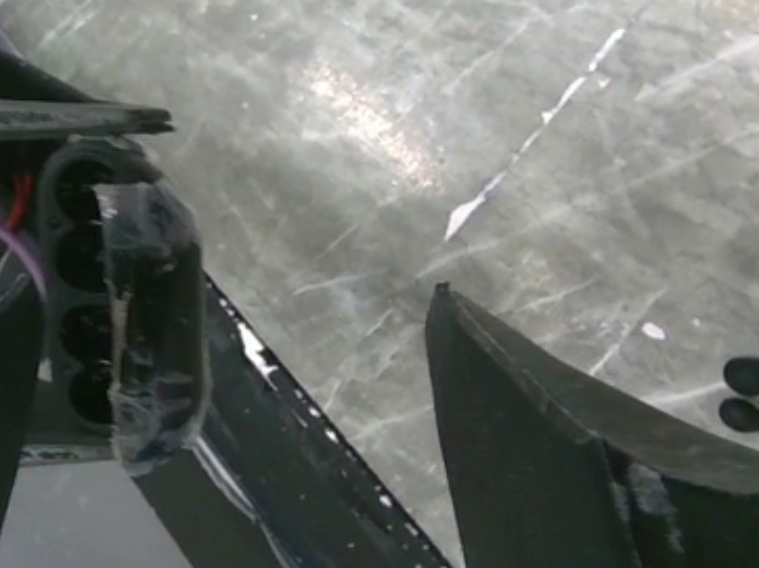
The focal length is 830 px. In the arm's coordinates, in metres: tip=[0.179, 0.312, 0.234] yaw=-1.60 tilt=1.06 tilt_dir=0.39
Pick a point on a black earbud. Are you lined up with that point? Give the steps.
Black earbud: at (751, 376)
Going straight down, the gripper lands at: (583, 272)
Error right in the image ≈ 0.058 m
Error up in the image ≈ -0.035 m
Image right, in the arm's axes = (cos(yaw), sin(yaw)) = (cos(-1.60), sin(-1.60)) = (-0.029, -1.000)
Image up, in the arm's axes = (-sin(yaw), cos(yaw)) = (1.000, -0.029)
Move = error right × image right + error up × image up = 0.058 × (-0.029, -1.000) + (-0.035) × (1.000, -0.029) = (-0.037, -0.057) m
Goal = tip + move = (0.179, 0.312) + (-0.037, -0.057) = (0.142, 0.255) m
Distance to move = √((-0.037)² + (-0.057)²) = 0.068 m
Lined up (within 0.02 m)? 0.068 ≥ 0.02, so no
